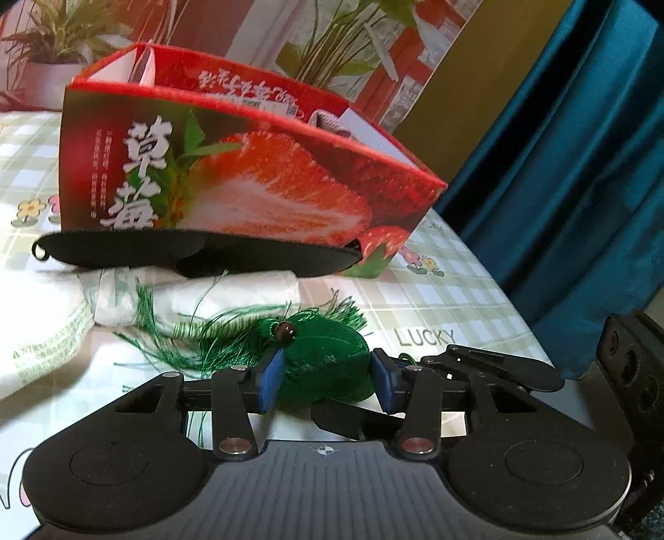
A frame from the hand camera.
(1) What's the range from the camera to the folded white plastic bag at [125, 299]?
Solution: 14.5 centimetres
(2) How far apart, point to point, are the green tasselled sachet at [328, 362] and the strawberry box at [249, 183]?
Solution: 12.3 centimetres
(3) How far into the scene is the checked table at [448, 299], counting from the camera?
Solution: 38.0 centimetres
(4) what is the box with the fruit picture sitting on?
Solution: it's sitting on a table with a checked cloth.
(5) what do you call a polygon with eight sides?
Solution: a polygon with eight sides is called an octagon.
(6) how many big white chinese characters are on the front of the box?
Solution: two big ones
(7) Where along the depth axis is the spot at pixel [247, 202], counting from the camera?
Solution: 20.2 centimetres
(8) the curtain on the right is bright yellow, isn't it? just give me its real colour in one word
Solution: teal
